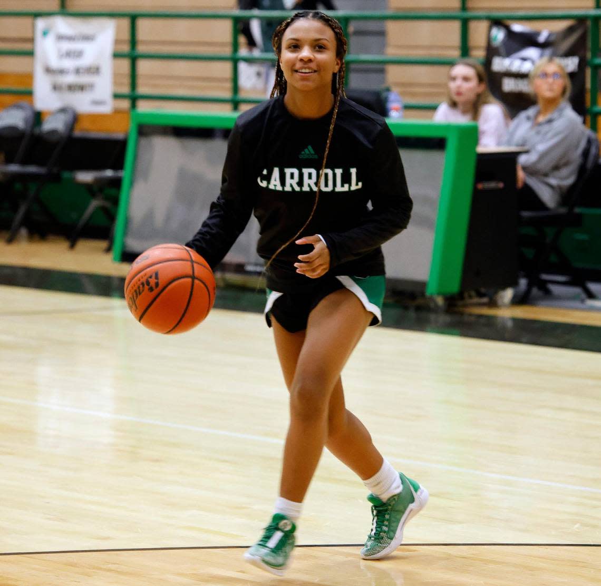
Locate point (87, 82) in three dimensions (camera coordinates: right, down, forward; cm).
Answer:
(-208, -205, 2043)

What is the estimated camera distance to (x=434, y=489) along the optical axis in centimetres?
781

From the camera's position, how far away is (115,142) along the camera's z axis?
21207 millimetres

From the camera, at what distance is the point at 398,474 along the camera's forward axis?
6685mm

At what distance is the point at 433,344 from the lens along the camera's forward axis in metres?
12.8

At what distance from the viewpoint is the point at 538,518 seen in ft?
23.7

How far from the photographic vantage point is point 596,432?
932 cm

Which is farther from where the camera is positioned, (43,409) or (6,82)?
(6,82)

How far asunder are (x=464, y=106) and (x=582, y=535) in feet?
29.2

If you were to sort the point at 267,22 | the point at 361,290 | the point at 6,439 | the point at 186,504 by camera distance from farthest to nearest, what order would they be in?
the point at 267,22
the point at 6,439
the point at 186,504
the point at 361,290

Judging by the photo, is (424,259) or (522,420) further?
(424,259)

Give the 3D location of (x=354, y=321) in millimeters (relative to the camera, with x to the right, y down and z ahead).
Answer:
(158, 85, 6180)

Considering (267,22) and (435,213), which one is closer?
(435,213)

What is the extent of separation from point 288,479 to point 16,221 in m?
14.8

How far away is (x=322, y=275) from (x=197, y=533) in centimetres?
113

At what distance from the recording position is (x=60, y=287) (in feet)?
53.1

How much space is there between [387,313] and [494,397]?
13.6 feet

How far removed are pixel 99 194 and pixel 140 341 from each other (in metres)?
7.42

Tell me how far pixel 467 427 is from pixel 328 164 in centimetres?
350

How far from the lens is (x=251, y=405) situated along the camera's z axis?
10.1 meters

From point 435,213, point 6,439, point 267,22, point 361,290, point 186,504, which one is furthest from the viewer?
point 267,22

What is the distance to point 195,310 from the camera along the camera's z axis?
6394 millimetres

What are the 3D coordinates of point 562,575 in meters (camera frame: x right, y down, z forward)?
(0.77, 0.83, 6.14)
